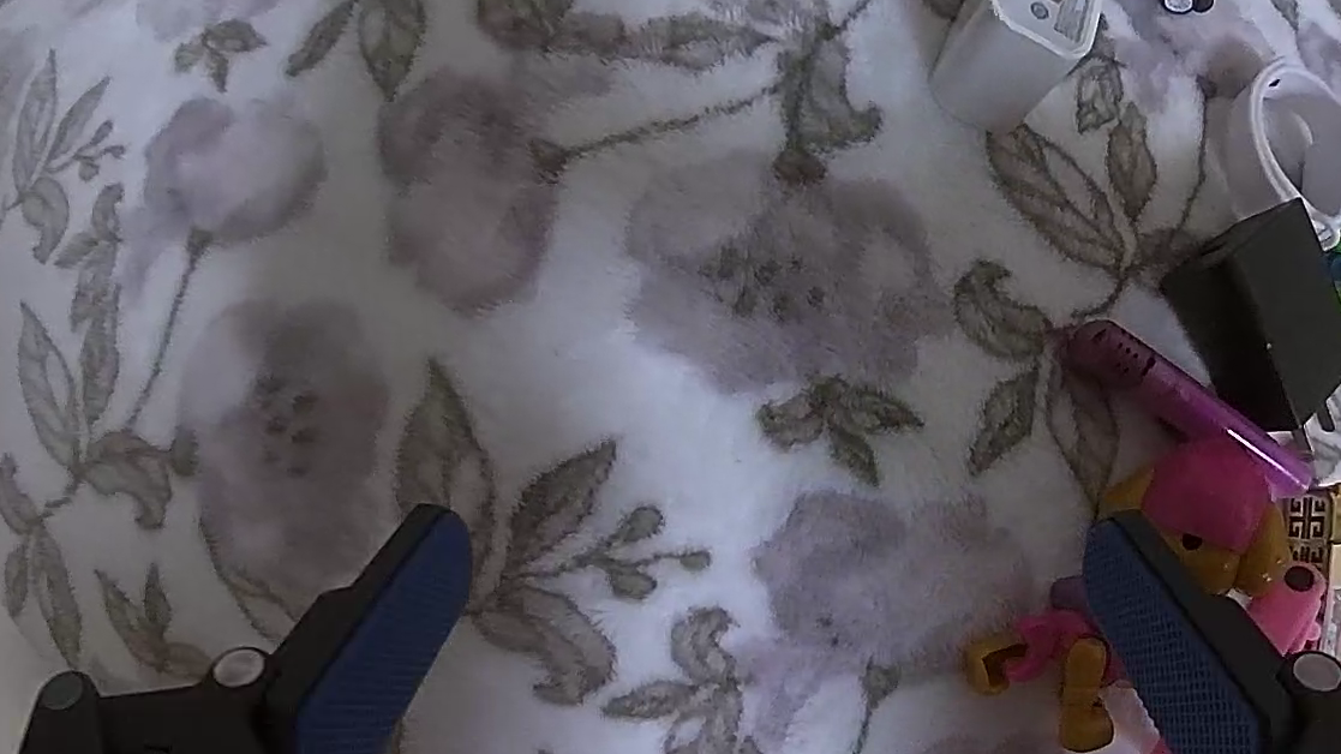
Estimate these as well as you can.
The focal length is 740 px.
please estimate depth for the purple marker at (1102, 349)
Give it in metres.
0.161 m
